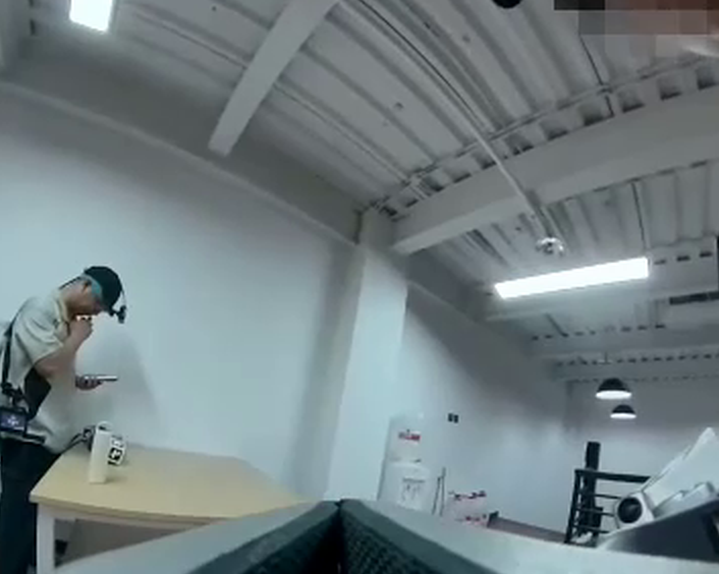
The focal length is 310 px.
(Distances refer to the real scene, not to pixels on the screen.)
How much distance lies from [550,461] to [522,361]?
7.974 ft

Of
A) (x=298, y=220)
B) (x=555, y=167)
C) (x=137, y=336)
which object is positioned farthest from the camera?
(x=298, y=220)

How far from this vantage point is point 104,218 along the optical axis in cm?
146.4

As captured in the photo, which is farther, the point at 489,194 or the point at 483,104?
the point at 489,194

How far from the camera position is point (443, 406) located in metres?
3.051

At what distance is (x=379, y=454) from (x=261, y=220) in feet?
6.347

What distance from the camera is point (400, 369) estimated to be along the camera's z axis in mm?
2752

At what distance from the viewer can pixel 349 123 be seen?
1986 mm

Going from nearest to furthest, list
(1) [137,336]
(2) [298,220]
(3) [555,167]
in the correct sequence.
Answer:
(1) [137,336] < (3) [555,167] < (2) [298,220]

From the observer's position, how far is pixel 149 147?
5.596 ft

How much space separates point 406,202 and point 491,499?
3.856 metres

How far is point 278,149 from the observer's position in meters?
2.250

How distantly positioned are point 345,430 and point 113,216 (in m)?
1.996

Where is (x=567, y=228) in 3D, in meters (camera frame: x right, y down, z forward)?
(1.784, -0.561, 2.458)

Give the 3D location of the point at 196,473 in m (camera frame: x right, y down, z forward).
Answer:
(-0.734, 0.811, 1.095)

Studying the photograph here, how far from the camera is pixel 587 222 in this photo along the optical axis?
7.595 ft

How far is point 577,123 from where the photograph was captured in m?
1.608

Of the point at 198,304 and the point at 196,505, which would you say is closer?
the point at 196,505

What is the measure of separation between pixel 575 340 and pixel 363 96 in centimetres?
468.7

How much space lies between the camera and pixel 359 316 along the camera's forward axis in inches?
88.81

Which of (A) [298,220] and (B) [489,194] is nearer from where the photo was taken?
(B) [489,194]

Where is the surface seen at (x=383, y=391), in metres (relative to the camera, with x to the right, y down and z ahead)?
(0.194, 0.794, 2.246)

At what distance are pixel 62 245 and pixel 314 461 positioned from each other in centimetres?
208.5
